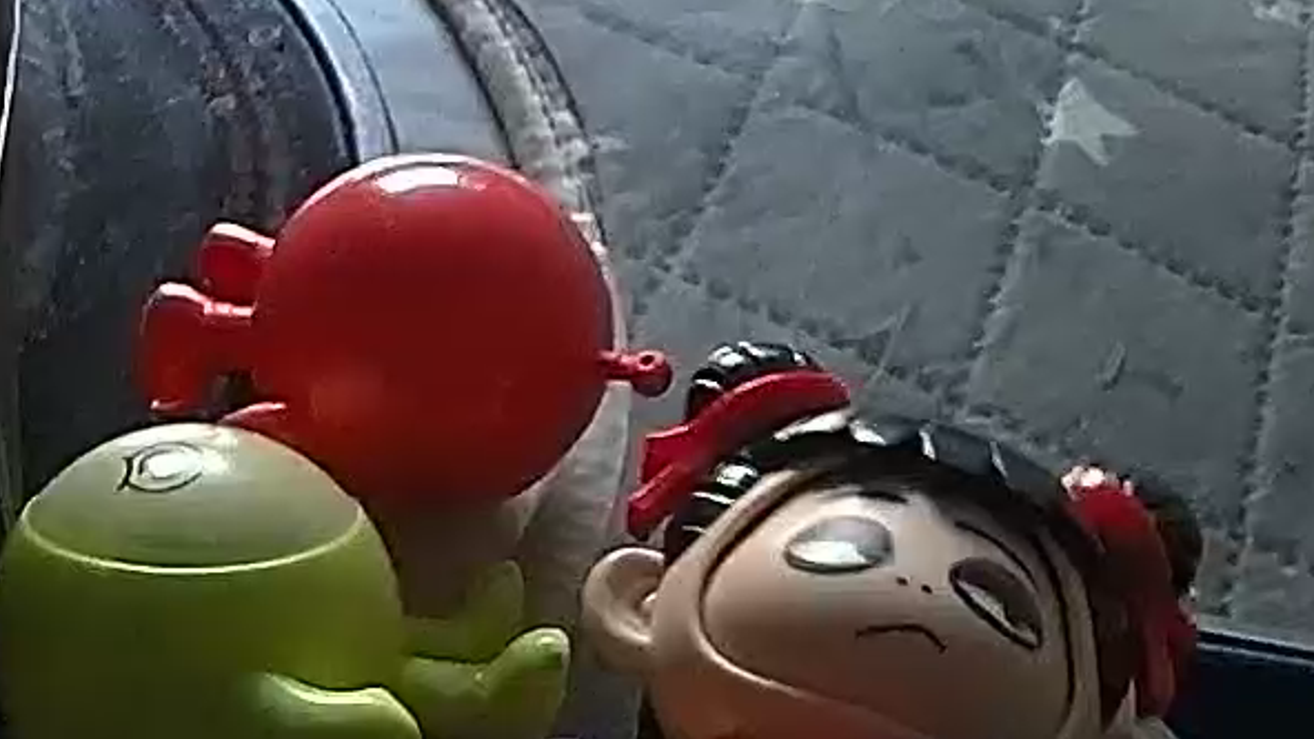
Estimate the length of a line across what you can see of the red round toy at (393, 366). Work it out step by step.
Actual size ≈ 4.4 cm
Edges: (315, 193), (460, 513)
Size in pixels = √((460 − 315)² + (513 − 193)²) = 351 px
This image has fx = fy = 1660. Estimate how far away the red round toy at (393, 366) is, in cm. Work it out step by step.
Distance from the camera = focal length × actual size ÷ size in pixels = 1660 × 4.4 ÷ 351 = 20.8 cm
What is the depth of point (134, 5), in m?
0.282
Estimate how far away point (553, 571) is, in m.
0.223
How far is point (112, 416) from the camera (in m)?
0.223
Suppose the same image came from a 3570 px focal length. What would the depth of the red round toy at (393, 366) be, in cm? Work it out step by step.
Distance from the camera = focal length × actual size ÷ size in pixels = 3570 × 4.4 ÷ 351 = 44.8 cm
